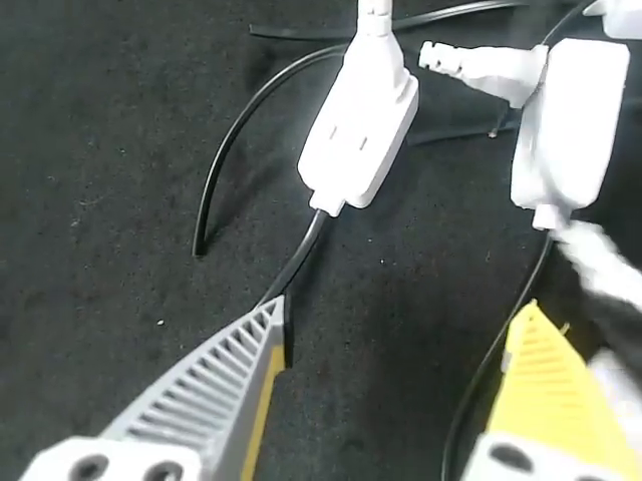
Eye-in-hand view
Which sits in front relative to the camera, the spot at (30, 221) or the inline socket at (359, 115)? Tell me briefly.

Closer: the inline socket at (359, 115)

What's the camera depth reading for the spot at (469, 373)? Tell me briefly.

Depth: 6.1 inches.

Give me the range from the camera to the spot at (417, 239). Tell me briefly.

Looks like 6.7 inches.

What depth would a depth sensor at the camera report for the spot at (224, 325)? Tell me briefly.

Roughly 7.0 inches.

Range to the spot at (348, 294)? Tell me briefly.

It's 6.7 inches away.

Need depth of the spot at (435, 399) from the camera. Tell me briefly.

Somewhere near 6.1 inches.

Depth of the spot at (339, 247) from the viewer? Tell me briefly.

Approximately 6.9 inches.

